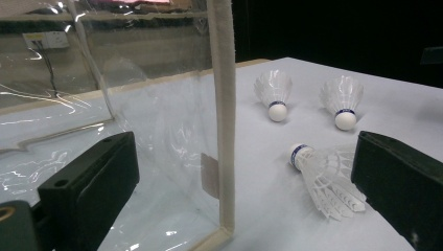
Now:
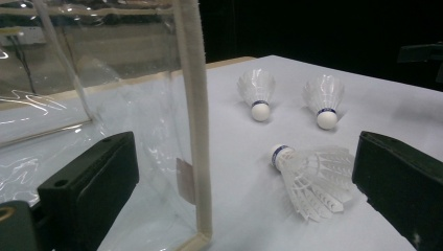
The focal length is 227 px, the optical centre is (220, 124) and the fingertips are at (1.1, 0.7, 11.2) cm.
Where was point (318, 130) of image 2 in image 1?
[336, 131]
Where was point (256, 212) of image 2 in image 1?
[276, 209]
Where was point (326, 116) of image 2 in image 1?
[345, 117]
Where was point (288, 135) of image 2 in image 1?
[307, 135]
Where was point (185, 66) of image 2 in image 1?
[216, 63]
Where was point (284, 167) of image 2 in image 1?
[304, 166]
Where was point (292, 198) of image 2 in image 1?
[312, 196]
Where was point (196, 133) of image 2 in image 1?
[223, 128]
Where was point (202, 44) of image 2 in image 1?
[233, 42]
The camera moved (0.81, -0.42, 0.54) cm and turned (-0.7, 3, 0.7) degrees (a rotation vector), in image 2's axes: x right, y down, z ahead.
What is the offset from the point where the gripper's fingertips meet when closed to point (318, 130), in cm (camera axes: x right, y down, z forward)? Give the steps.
In image 1: (336, 131)
Lens distortion: small
Without the rotation = (336, 131) rotated by (0.7, -3, -0.7) degrees = (321, 127)
Shift in x = 321 - 318 = 3 px, too small to triangulate
Depth ≈ 31.2 cm
Right of the camera = (x - centre x) × depth / focal length = (318 - 220) × 31.2 / 227 = 13.5 cm
Down from the camera = (y - centre y) × depth / focal length = (130 - 124) × 31.2 / 227 = 0.8 cm
Offset = (right, down, depth) - fingertips = (13.5, 0.8, 31.2) - (1.1, 0.7, 11.2) = (12.4, 0.1, 20.0) cm
Would the fingertips close on that exact spot? no
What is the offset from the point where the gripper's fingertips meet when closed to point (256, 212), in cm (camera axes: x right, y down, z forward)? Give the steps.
In image 1: (276, 209)
Lens distortion: small
Without the rotation = (276, 209) rotated by (0.7, -3, -0.7) degrees = (264, 204)
Shift in x = 264 - 256 = 8 px, too small to triangulate
Depth ≈ 18.6 cm
Right of the camera = (x - centre x) × depth / focal length = (256 - 220) × 18.6 / 227 = 2.9 cm
Down from the camera = (y - centre y) × depth / focal length = (212 - 124) × 18.6 / 227 = 7.2 cm
Offset = (right, down, depth) - fingertips = (2.9, 7.2, 18.6) - (1.1, 0.7, 11.2) = (1.8, 6.5, 7.4) cm
Would the fingertips close on that exact spot? no
